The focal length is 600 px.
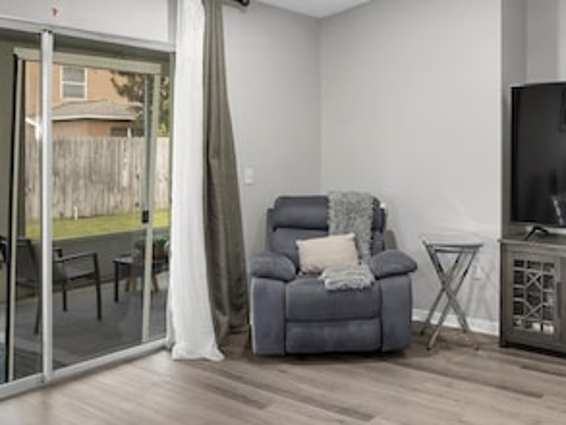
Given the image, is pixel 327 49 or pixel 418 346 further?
pixel 327 49

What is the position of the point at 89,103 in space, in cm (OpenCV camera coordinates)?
(-120, -70, 399)

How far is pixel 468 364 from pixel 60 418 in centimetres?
234

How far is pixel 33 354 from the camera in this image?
3947 millimetres

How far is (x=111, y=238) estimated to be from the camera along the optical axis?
4214 mm

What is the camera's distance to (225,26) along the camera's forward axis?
4.53 meters

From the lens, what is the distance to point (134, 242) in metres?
4.32

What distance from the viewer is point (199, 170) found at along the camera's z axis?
13.8 feet

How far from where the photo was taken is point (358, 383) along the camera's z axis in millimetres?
3593

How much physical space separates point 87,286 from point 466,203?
269 centimetres

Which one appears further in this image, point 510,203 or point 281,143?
point 281,143

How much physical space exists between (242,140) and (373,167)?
3.69 feet

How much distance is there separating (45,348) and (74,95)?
152 centimetres

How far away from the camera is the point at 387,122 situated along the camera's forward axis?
16.0ft

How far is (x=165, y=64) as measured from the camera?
4.31 m

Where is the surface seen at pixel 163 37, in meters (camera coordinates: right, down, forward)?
(-0.80, -1.20, 4.21)

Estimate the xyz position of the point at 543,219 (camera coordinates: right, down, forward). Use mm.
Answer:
(1815, 49, 4004)

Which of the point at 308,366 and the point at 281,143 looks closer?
the point at 308,366

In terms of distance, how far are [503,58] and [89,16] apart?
277cm

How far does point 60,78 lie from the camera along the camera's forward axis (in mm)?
3831

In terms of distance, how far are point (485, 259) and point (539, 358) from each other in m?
0.81
